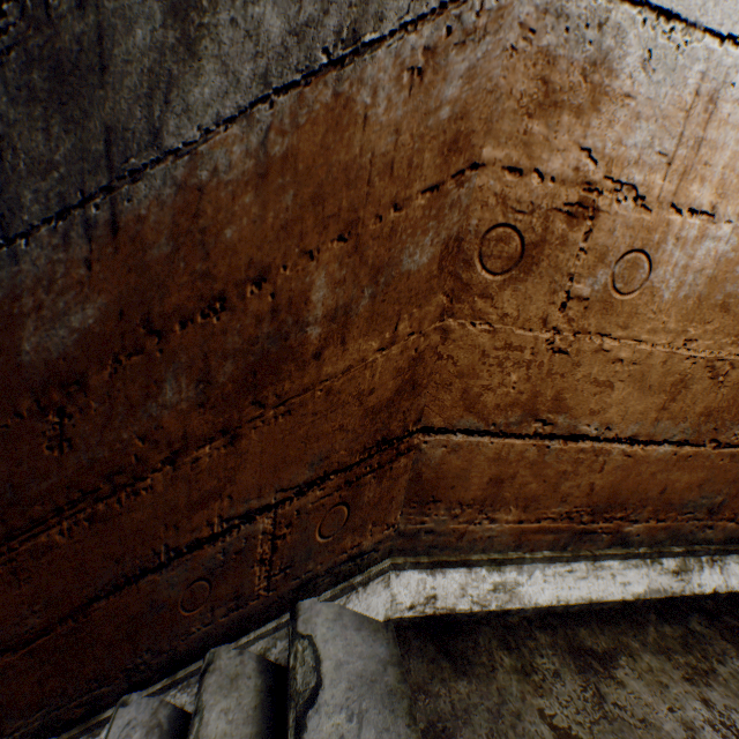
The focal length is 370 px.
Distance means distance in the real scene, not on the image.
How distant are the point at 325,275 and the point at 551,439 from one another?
814mm

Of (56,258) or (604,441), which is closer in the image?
(56,258)

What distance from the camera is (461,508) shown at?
3.70ft

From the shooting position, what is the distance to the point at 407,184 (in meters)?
0.77

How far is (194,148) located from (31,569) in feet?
3.55

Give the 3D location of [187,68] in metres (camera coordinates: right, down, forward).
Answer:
(-0.32, -0.52, 0.64)

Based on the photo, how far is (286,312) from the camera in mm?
821

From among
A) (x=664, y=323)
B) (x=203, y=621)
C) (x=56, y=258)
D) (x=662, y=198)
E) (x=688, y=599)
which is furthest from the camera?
(x=688, y=599)

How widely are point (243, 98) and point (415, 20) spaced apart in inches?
13.7

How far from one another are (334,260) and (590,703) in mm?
1341

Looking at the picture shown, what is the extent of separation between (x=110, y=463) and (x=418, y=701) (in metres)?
0.97

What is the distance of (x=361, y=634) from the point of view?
1058 millimetres

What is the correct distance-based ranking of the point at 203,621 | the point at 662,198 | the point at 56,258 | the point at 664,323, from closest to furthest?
the point at 56,258, the point at 662,198, the point at 664,323, the point at 203,621

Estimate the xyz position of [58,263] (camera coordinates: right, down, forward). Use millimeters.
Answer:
(-596, -202, 708)

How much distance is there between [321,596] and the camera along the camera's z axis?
1.14m

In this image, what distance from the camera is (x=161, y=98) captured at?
65 cm

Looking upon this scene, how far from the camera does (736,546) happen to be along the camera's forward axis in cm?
146

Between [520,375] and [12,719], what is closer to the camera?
[520,375]

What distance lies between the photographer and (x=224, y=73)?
0.65 m

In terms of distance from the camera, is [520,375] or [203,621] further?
[203,621]

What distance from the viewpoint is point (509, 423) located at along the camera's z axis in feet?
3.44

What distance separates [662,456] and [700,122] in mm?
951

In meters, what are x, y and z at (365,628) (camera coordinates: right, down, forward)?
(-0.01, 0.75, 1.07)
